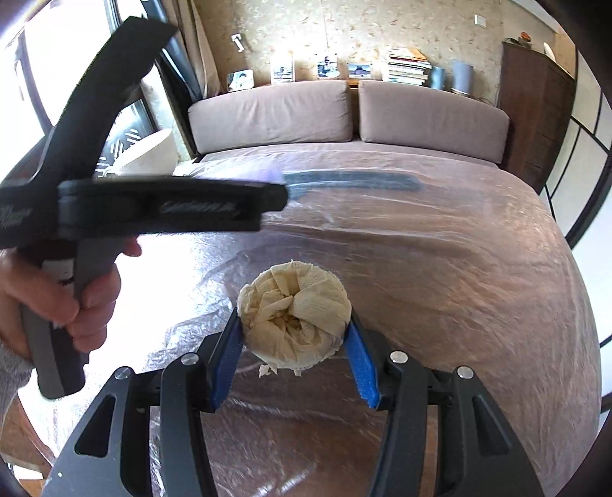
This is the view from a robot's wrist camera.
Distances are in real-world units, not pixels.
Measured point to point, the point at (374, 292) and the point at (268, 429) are 108 mm apart.
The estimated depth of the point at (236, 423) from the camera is 109 mm.
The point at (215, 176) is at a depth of 268 mm.
